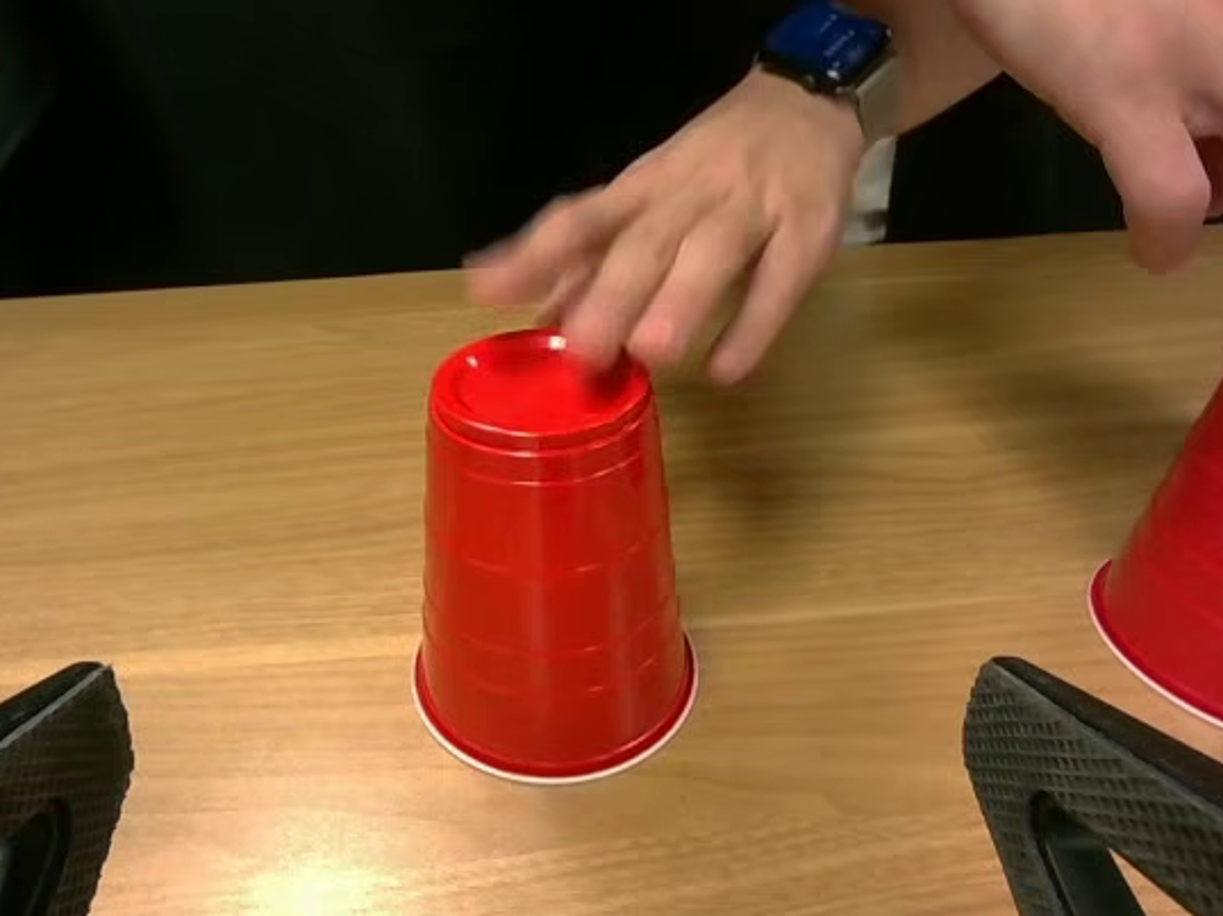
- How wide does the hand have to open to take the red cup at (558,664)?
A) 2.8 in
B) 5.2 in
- A
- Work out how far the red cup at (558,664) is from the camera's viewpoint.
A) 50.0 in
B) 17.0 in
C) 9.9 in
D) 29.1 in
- C
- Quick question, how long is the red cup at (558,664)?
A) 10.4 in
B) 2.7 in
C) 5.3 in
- C
